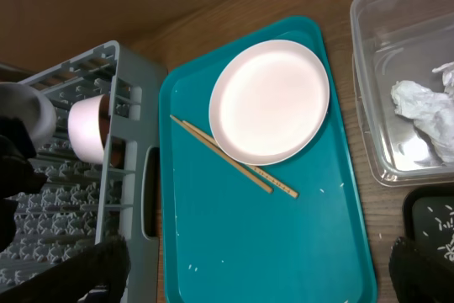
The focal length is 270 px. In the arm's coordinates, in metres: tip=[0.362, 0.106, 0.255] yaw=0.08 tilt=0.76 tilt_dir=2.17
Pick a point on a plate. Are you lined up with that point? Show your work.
Plate: pixel (271, 93)
Spot straight below the gripper: (352, 221)
Error right in the image ≈ -0.104 m
Error up in the image ≈ 0.183 m
Image right, in the arm's axes = (cos(yaw), sin(yaw)) = (cos(0.08), sin(0.08)) = (0.997, 0.080)
Image up, in the arm's axes = (-sin(yaw), cos(yaw)) = (-0.080, 0.997)
Move = error right × image right + error up × image up = -0.104 × (0.997, 0.080) + 0.183 × (-0.080, 0.997) = (-0.118, 0.174) m
Target = tip + move = (0.362, 0.106) + (-0.118, 0.174) = (0.244, 0.280) m
Distance to move = √((-0.118)² + 0.174²) = 0.210 m
Lined up (within 0.02 m)? 0.210 ≥ 0.02, so no
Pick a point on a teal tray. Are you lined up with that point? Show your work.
Teal tray: pixel (263, 247)
Spot straight below the gripper: (352, 221)
Error right in the image ≈ -0.117 m
Error up in the image ≈ -0.037 m
Image right, in the arm's axes = (cos(yaw), sin(yaw)) = (cos(0.08), sin(0.08)) = (0.997, 0.080)
Image up, in the arm's axes = (-sin(yaw), cos(yaw)) = (-0.080, 0.997)
Move = error right × image right + error up × image up = -0.117 × (0.997, 0.080) + (-0.037) × (-0.080, 0.997) = (-0.114, -0.046) m
Target = tip + move = (0.362, 0.106) + (-0.114, -0.046) = (0.248, 0.060) m
Distance to move = √((-0.114)² + (-0.046)²) = 0.123 m
Lined up (within 0.02 m)? 0.123 ≥ 0.02, so no
